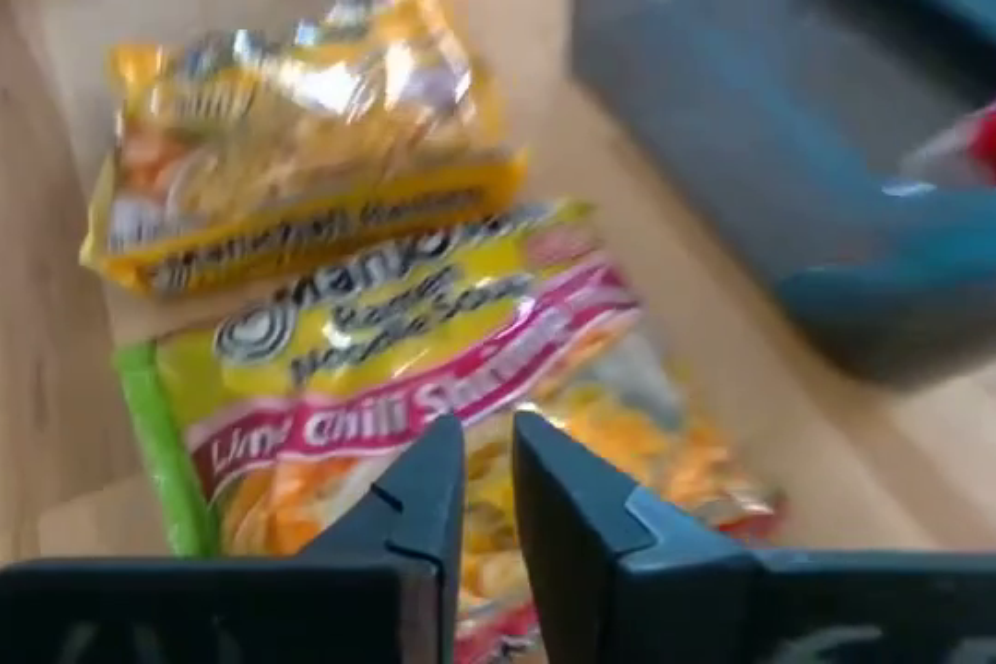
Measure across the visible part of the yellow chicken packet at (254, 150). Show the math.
True span ≈ 12.4 cm
Endpoints: (100, 179), (499, 106)
Span in pixels = √((499 − 100)² + (179 − 106)²) = 406 px
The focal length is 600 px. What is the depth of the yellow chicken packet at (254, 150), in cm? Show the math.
Depth = focal length × true span / span in pixels = 600 × 12.4 / 406 = 18.3 cm
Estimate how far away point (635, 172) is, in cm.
21.2
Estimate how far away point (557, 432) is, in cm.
9.5
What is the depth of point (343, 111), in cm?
17.7
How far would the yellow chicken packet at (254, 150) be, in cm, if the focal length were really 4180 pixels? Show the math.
Depth = focal length × true span / span in pixels = 4180 × 12.4 / 406 = 127.7 cm
